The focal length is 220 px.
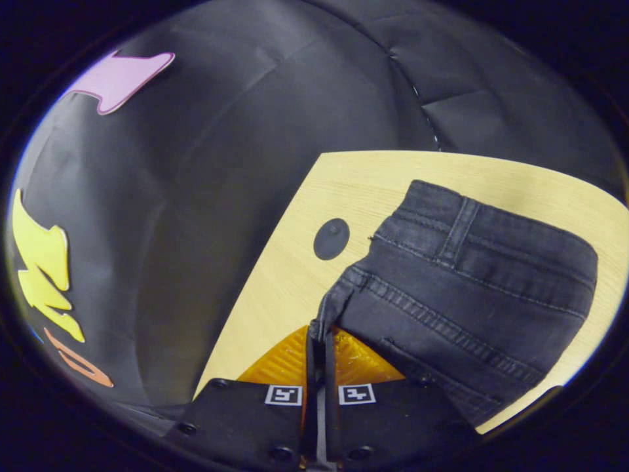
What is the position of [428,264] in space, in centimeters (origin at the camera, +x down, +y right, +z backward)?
(2.2, 7.8, -12.8)

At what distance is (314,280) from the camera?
0.826 ft

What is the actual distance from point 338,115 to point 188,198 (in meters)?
0.347

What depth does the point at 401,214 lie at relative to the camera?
0.154 metres

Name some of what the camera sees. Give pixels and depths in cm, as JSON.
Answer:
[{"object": "jeans", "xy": [473, 289], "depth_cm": 10.0}]

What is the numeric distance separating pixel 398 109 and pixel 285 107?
11.78 inches

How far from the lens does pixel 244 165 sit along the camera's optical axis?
0.335m

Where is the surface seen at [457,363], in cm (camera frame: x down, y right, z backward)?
(8.5, 8.5, -8.0)

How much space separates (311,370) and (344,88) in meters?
0.518

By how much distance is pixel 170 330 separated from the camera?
1.052 feet

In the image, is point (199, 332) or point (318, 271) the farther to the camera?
point (199, 332)

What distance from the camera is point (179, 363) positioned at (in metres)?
0.345

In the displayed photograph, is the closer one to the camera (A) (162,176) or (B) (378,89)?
(A) (162,176)

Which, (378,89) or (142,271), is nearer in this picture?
(142,271)

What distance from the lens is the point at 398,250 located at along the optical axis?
0.480 feet

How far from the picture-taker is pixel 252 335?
0.985 feet

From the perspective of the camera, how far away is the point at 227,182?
0.329 meters

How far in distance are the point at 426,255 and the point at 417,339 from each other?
2.54 inches
